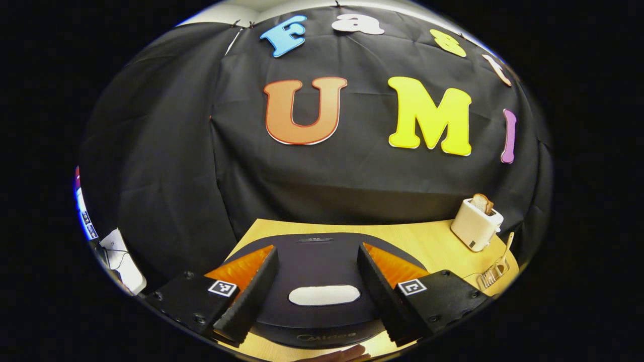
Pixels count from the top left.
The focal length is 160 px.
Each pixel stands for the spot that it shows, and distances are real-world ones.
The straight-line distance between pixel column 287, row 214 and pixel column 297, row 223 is 6.2 cm.
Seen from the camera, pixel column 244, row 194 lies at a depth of 63.0 cm.
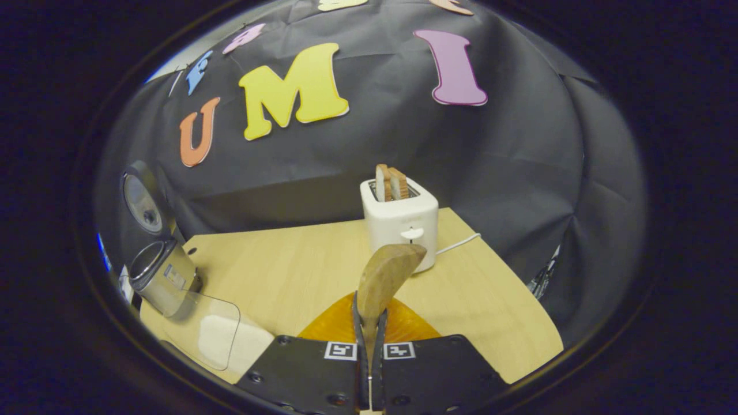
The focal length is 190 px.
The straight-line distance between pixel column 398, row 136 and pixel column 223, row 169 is 59.8 cm.
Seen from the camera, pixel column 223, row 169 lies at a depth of 51.4 cm.
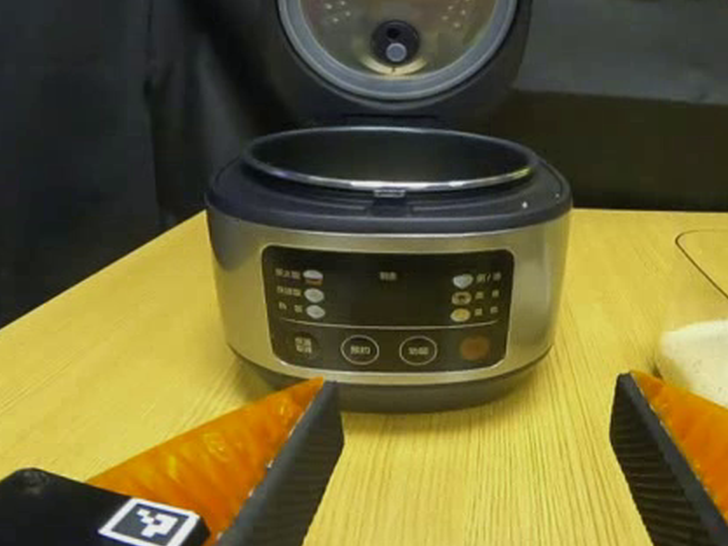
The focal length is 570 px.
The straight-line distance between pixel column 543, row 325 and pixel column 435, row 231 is 9.2 cm.
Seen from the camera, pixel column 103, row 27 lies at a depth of 72.0 cm.
